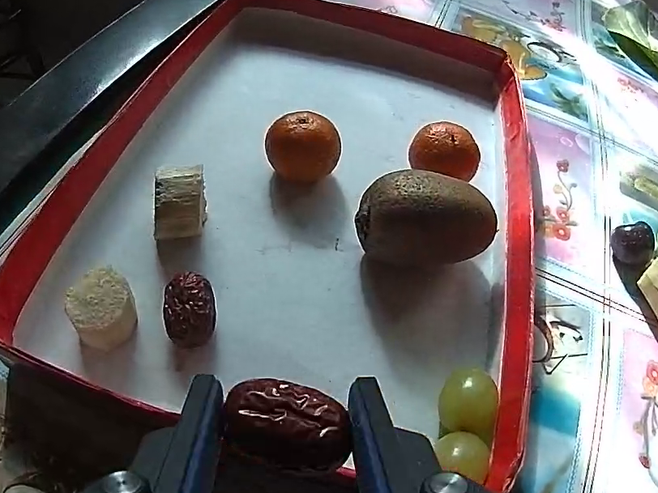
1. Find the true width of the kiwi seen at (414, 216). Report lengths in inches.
approximately 1.5 inches
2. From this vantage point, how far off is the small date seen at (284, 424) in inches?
approximately 4.4 inches
